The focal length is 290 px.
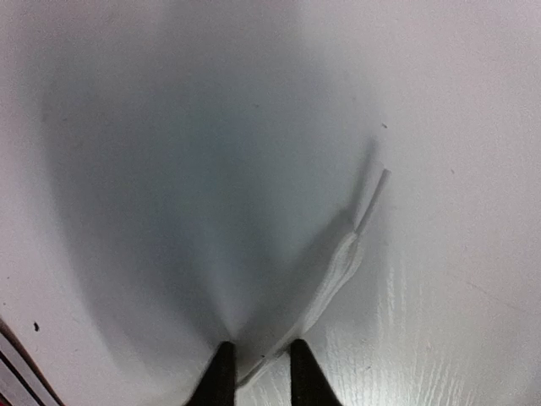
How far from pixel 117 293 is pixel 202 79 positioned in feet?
0.245

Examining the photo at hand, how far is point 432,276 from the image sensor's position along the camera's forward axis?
0.088m

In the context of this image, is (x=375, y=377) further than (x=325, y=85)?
Yes

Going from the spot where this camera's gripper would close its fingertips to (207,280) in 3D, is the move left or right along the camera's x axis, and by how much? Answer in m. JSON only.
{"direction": "left", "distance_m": 0.020}

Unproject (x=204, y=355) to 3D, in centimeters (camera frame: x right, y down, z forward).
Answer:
(-2.2, 5.5, 9.5)

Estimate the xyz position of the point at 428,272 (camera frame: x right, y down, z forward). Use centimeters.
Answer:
(5.6, 2.4, 8.8)

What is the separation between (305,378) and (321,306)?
1.03 inches

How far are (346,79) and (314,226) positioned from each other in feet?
0.141

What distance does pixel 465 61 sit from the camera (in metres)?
0.072

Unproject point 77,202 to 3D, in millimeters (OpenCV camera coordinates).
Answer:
(-61, 0, 82)

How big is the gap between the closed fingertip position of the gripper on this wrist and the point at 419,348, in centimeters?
6.0

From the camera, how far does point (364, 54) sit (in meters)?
0.073

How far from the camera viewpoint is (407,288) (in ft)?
0.291

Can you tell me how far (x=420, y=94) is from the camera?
0.075m

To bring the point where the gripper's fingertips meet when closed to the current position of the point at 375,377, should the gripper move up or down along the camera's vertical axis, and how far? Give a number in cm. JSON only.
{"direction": "down", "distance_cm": 2.0}

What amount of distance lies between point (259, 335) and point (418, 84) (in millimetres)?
95

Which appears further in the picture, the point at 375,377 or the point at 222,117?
the point at 375,377

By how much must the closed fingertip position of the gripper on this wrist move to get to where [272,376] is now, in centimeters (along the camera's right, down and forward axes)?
(0.1, 1.4, 0.3)

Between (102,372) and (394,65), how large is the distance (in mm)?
159

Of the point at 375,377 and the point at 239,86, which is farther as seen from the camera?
the point at 375,377

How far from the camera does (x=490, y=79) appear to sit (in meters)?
0.073

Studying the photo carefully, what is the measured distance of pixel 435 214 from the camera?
8.3 cm

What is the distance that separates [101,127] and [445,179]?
0.108 metres

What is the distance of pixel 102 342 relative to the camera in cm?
9.5

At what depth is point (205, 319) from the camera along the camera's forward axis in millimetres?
91
